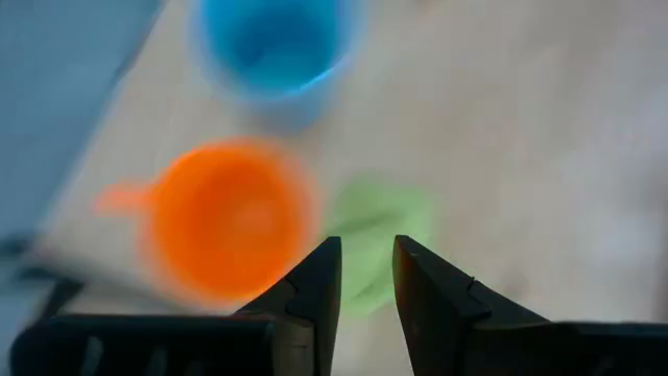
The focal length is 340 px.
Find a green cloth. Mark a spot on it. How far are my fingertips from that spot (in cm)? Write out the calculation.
Where the fingertips would meet: at (368, 250), depth ≈ 11.0 cm
Green cloth: at (381, 209), depth ≈ 40.6 cm
Ahead = object depth − fingertip depth = 40.6 − 11.0 = 29.6 cm
Right of the fingertips ≈ 4.3 cm
Down from the fingertips ≈ 0.2 cm
Total distance = √(ahead² + right² + down²) = √(29.6² + 4.3² + 0.2²) = 29.9 cm
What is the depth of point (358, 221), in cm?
40.0
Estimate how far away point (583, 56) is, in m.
0.45
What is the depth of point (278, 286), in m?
0.07
